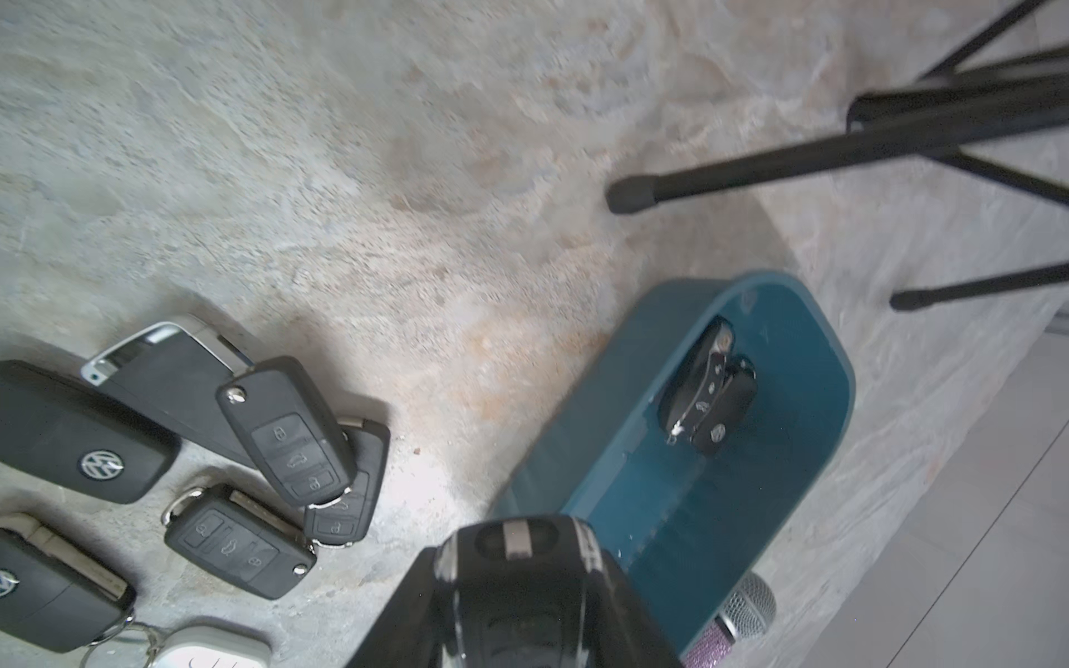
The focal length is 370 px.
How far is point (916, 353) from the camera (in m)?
0.355
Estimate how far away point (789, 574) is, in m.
0.399
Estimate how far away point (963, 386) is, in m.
0.408
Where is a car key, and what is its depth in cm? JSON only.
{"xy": [272, 404], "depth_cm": 15.0}
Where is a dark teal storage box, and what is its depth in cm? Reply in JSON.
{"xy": [688, 516], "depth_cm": 28.2}
